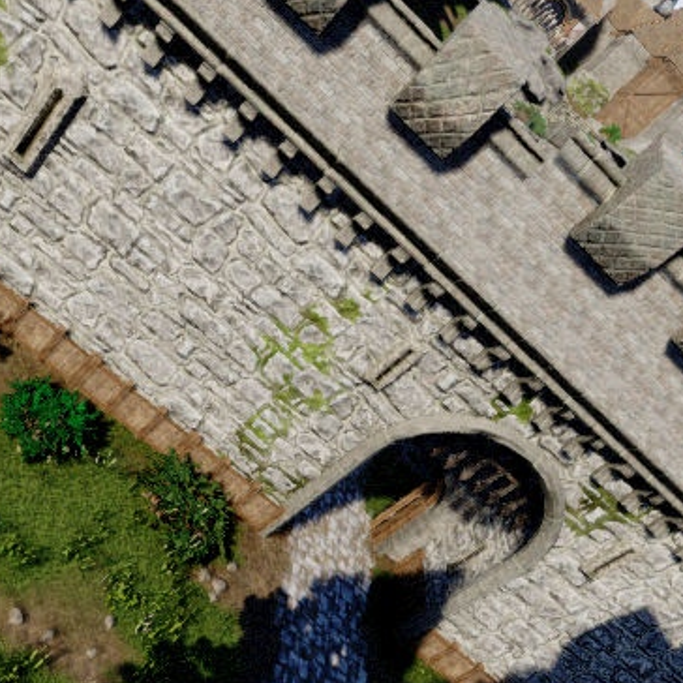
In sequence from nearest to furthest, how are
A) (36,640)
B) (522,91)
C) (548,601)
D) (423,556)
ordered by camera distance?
(36,640), (548,601), (423,556), (522,91)

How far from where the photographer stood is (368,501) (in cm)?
2060

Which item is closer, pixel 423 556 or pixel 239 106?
pixel 239 106

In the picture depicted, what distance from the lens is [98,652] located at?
10.9 meters

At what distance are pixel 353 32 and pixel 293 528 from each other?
12.6 metres

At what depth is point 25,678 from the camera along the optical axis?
9776 mm

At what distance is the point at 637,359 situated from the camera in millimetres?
12324

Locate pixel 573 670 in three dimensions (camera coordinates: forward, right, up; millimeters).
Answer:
(17339, 6176, -8811)

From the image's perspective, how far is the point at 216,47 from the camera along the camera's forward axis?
1021 cm

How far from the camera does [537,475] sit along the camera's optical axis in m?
14.3

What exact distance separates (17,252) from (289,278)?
242 inches

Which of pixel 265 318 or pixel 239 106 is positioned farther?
pixel 265 318

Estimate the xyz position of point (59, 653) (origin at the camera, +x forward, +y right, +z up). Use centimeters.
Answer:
(1038, -485, -530)

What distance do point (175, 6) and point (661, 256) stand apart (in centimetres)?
955

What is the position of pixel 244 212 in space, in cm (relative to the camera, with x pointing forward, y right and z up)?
(1207, -201, 266)

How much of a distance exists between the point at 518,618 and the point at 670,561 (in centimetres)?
400

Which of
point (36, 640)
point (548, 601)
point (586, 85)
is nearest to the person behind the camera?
point (36, 640)

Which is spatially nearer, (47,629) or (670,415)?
(47,629)

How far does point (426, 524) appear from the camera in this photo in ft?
60.3

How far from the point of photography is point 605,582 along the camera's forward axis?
15.8 metres

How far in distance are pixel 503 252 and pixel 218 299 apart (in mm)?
6023

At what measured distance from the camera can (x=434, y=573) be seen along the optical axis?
18.0m

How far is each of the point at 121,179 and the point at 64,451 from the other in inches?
225
